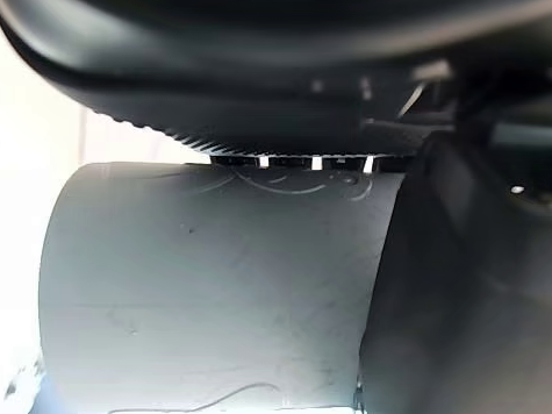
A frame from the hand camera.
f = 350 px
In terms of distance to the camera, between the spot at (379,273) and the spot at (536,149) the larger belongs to the spot at (379,273).
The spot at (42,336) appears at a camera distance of 7.6 cm.
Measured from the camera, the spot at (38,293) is 7.6 cm away.
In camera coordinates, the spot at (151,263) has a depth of 7.8 cm.
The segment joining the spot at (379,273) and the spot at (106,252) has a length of 6.0 cm.
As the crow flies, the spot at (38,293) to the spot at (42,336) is 0.9 cm.
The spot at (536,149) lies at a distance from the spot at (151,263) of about 7.3 cm.
